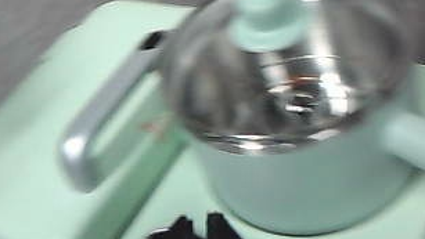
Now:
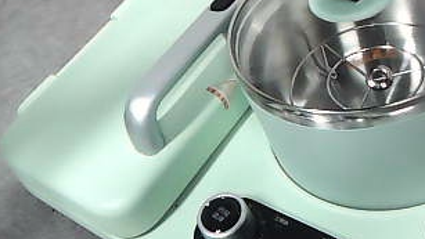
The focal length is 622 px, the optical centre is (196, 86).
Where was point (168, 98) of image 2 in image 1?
[101, 135]
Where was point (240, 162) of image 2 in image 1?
[177, 195]
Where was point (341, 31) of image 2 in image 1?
[265, 64]
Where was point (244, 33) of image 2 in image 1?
[174, 67]
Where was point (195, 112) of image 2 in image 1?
[131, 148]
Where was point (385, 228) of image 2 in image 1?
out of view
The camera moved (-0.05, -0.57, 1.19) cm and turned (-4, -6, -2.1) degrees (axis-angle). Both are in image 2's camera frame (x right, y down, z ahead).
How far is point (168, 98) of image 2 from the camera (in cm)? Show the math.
Match in image 1: (101, 135)
Lens distortion: small
With the camera's turn undone = (101, 135) rotated by (4, 6, 2.1) degrees = (166, 89)
Shift in y = 89 - 98 = -9 px, too small to triangulate
Depth by eye: about 43.0 cm
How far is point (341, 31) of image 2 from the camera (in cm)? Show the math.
Match in image 1: (265, 64)
Lens distortion: small
With the camera's turn undone = (265, 64) rotated by (4, 6, 2.1) degrees = (334, 23)
Shift in y = 23 - 31 = -8 px, too small to triangulate
Depth by eye: about 38.9 cm
